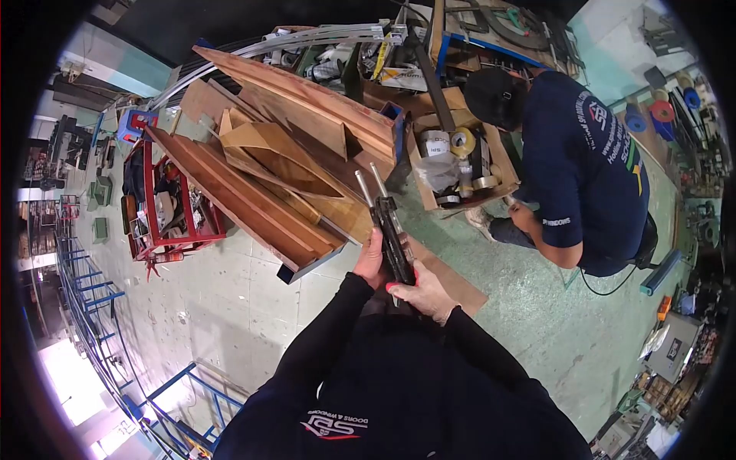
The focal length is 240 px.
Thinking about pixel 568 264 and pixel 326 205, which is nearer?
pixel 568 264

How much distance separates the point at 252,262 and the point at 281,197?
59.3 cm

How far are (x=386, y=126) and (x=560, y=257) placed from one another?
566 mm

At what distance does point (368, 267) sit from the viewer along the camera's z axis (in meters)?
0.467

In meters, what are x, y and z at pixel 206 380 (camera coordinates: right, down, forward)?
(-1.786, 1.549, 1.550)

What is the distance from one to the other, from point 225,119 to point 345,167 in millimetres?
671

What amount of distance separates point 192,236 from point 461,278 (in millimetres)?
1559

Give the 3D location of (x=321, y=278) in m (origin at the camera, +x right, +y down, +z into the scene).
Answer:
(-0.361, 0.300, 1.422)

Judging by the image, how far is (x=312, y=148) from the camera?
1147mm

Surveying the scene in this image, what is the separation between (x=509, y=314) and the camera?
138.6cm

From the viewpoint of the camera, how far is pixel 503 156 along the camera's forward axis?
36.88 inches

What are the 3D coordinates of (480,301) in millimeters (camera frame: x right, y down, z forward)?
(578, 410, 1219)

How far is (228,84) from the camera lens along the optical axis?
4.172 feet

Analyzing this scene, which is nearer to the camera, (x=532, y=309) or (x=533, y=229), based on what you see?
(x=533, y=229)

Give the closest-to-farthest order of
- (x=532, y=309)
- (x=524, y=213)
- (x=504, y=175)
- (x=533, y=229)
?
(x=533, y=229) < (x=524, y=213) < (x=504, y=175) < (x=532, y=309)

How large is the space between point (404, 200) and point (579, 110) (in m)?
1.071

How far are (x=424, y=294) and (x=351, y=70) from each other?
1240mm

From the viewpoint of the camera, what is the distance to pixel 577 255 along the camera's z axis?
41.0cm

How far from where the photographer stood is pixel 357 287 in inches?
17.65

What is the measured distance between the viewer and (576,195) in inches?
14.91

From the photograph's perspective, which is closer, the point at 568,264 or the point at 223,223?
the point at 568,264

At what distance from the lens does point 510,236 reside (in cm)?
98.3

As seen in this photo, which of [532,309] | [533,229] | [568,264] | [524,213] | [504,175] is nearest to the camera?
[568,264]
